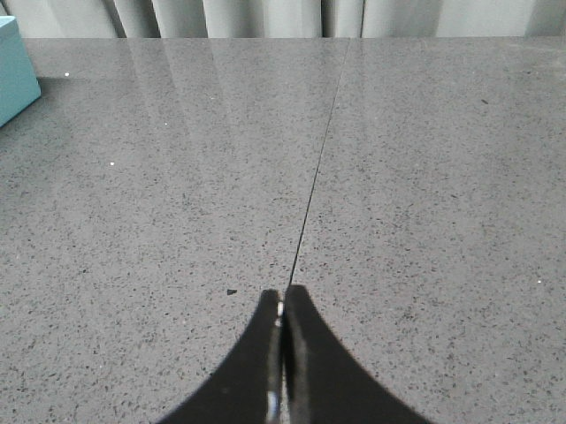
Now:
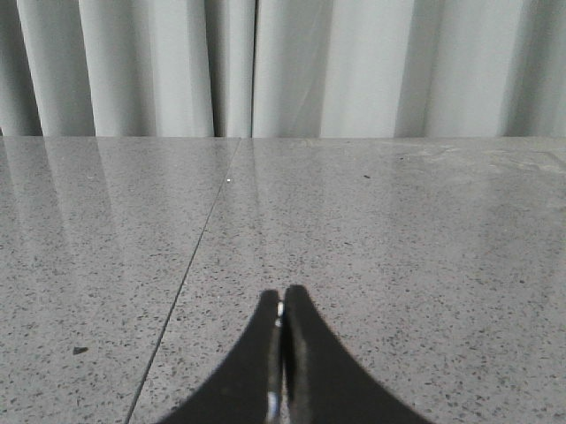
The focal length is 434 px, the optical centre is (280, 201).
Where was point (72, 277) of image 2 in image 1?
[214, 218]
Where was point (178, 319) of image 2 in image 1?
[301, 269]
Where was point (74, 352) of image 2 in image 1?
[228, 293]
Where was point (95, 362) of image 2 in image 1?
[243, 304]
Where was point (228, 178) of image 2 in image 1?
[338, 102]
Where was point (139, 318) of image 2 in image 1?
[271, 265]
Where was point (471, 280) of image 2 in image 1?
out of view
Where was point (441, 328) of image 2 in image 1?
[533, 303]
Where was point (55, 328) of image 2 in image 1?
[210, 268]
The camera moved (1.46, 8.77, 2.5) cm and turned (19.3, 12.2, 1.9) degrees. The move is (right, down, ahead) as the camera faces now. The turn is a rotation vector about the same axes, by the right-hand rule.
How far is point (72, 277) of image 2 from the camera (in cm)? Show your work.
Same point in image 1: (214, 218)
Lens distortion: small
Corrected for the turn = (214, 218) rotated by (-19.3, -12.2, -1.9) degrees = (108, 383)
Disparity in y = 383 - 277 = 106 px
Pixels from centre = 383 - 201 = 182 px
Depth = (focal length * move down - pixels from centre * move ahead) / disparity = (434 * 8.77 - 182 * 2.5) / 106 = (3806.18 - 455) / 106 = 3351.18 / 106 = 31.6 cm
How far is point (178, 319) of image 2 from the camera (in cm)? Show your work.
Same point in image 1: (301, 269)
Lens distortion: small
Corrected for the turn = (301, 269) rotated by (-19.3, -12.2, -1.9) degrees = (209, 437)
Disparity in y = 437 - 319 = 118 px
Pixels from centre = 437 - 201 = 236 px
Depth = (focal length * move down - pixels from centre * move ahead) / disparity = (434 * 8.77 - 236 * 2.5) / 118 = (3806.18 - 590) / 118 = 3216.18 / 118 = 27.3 cm
